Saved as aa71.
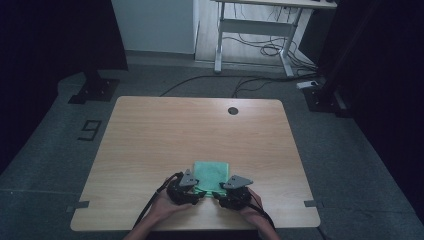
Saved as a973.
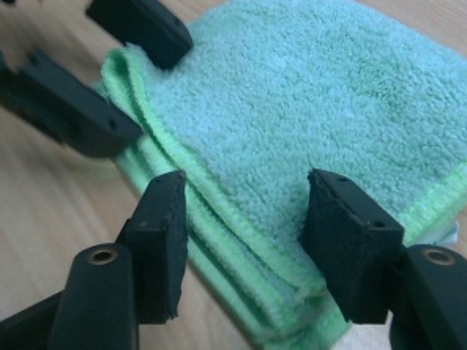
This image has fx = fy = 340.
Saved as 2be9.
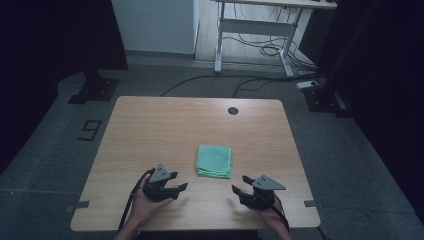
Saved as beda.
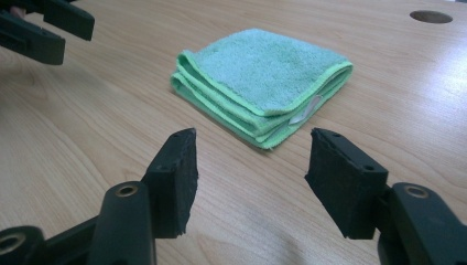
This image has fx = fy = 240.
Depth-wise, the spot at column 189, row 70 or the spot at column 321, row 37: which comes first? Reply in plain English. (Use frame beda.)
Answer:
For the spot at column 189, row 70 versus the spot at column 321, row 37, closer to the camera is the spot at column 189, row 70.
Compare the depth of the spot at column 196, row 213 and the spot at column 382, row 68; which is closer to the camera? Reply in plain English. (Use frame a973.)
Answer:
The spot at column 196, row 213 and the spot at column 382, row 68 differ in depth, and the closer of them is the spot at column 196, row 213.
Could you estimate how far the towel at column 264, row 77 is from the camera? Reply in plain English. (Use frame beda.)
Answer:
The camera is separated from the towel at column 264, row 77 by 20.9 cm.
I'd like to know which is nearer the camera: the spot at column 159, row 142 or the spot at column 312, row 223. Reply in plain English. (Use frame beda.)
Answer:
Of the spot at column 159, row 142 and the spot at column 312, row 223, the one in front from the camera's view is the spot at column 312, row 223.
